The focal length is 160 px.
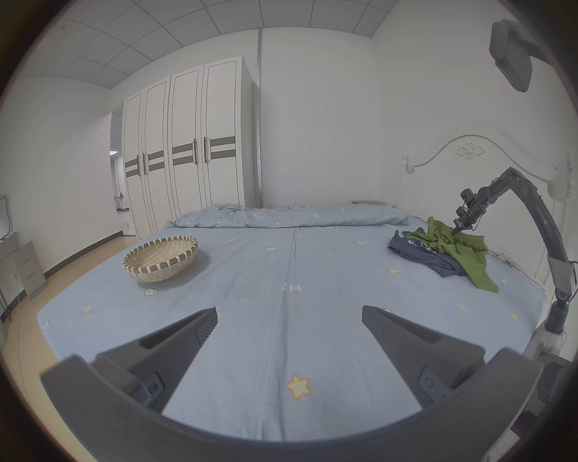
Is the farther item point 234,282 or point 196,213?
point 196,213

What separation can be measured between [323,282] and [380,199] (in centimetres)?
191.1

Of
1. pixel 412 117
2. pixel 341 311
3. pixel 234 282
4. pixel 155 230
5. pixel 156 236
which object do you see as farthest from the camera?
pixel 155 230

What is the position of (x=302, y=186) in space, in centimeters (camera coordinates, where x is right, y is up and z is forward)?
(15.8, 55.4, 185.3)

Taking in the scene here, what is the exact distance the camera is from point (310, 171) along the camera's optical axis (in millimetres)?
1795

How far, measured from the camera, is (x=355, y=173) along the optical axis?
1790 millimetres

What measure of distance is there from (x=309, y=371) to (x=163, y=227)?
4.070 ft

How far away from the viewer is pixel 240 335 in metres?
0.26

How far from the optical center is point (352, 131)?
161.4 centimetres

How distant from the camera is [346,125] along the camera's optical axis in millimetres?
1590

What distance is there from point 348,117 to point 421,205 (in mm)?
1317

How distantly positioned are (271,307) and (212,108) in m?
1.65

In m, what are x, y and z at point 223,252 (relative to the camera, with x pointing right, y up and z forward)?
(-0.260, -0.084, 0.586)

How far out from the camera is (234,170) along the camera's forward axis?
1.31 m

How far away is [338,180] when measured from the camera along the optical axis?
1823mm

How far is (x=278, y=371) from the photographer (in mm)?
193

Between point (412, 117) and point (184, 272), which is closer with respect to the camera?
point (184, 272)

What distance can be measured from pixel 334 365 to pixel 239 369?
15.2cm

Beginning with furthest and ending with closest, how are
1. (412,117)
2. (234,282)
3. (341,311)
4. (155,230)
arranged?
(155,230), (412,117), (234,282), (341,311)

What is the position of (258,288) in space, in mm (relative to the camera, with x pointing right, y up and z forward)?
(-81, -151, 391)

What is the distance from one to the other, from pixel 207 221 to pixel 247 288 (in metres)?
0.71

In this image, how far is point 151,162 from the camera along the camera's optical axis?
1237 mm

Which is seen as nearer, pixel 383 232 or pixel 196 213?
pixel 383 232
